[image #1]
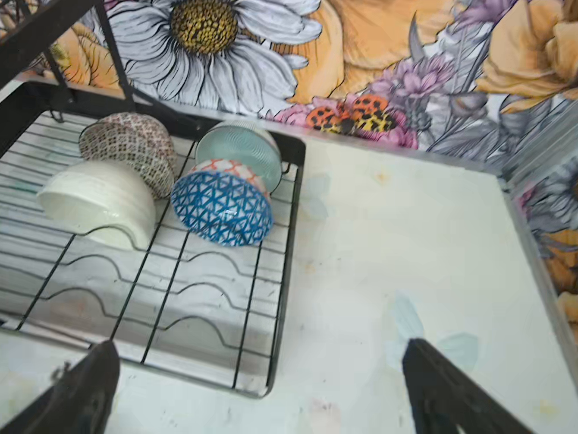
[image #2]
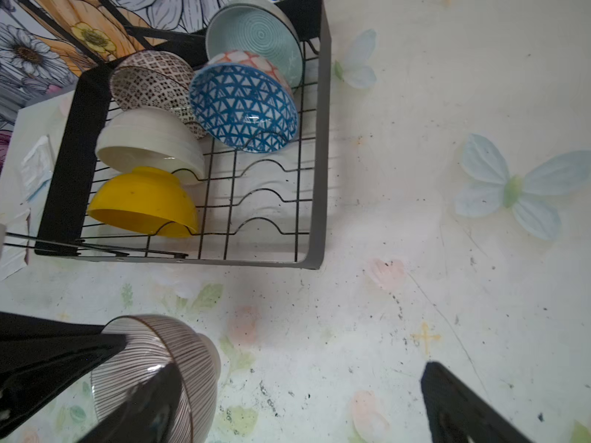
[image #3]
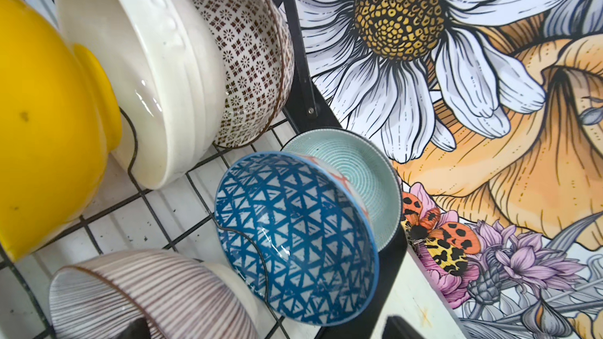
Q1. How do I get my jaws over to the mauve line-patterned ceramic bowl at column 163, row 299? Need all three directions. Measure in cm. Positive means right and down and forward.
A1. -3.4, -1.3, 0.3

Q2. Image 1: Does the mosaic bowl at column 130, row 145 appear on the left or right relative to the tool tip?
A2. left

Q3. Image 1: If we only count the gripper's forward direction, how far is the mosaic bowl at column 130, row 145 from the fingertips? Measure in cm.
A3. 23.9

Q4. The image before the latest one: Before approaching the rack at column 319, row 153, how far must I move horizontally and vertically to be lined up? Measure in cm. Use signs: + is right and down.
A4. 2.0, -4.4

